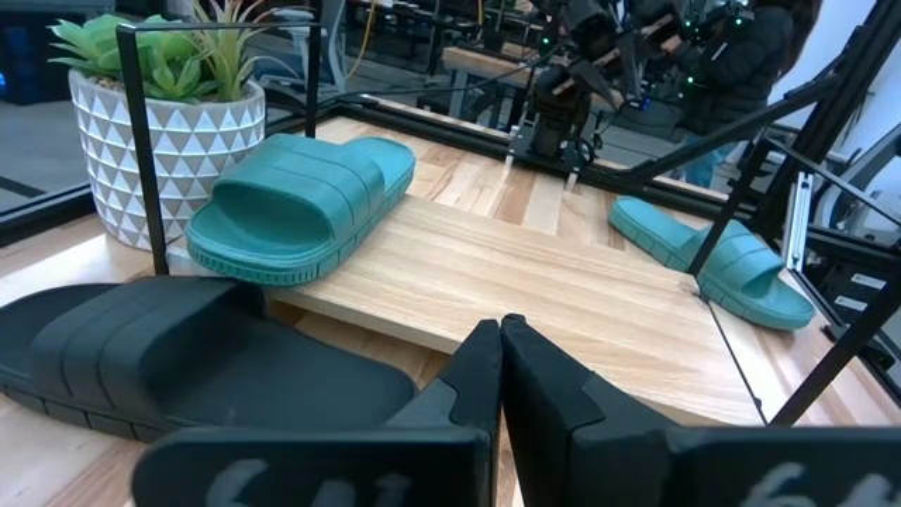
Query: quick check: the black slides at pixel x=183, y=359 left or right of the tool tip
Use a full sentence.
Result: The side of the gripper that the black slides at pixel x=183, y=359 is on is the left.
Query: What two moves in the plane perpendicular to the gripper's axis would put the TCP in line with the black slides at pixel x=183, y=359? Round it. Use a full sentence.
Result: The sideways and vertical offset from the gripper's axis to the black slides at pixel x=183, y=359 is 6 in left and 3 in down.
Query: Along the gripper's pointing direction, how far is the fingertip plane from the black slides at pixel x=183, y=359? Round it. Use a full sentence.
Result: The forward distance from the fingertips along the gripper's axis to the black slides at pixel x=183, y=359 is 4 in.
